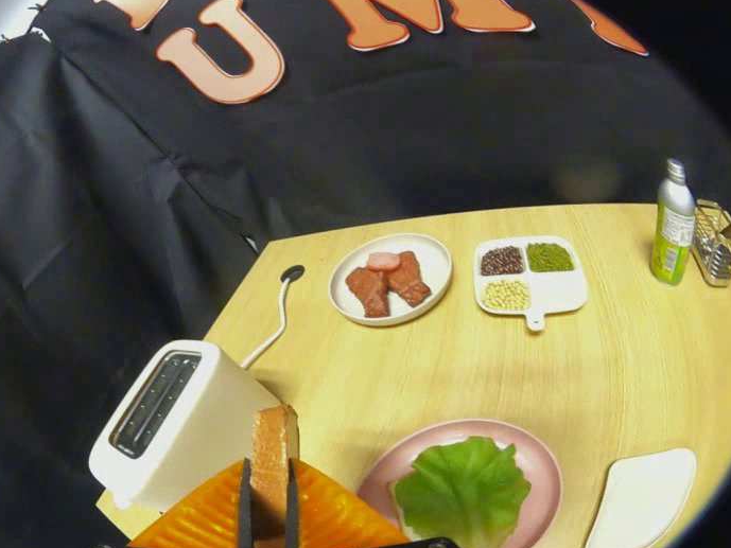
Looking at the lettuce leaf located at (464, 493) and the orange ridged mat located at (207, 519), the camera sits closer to the orange ridged mat.
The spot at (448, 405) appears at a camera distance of thirty-seven centimetres.
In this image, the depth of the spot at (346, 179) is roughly eighty-five centimetres.
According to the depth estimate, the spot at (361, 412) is forty centimetres from the camera.
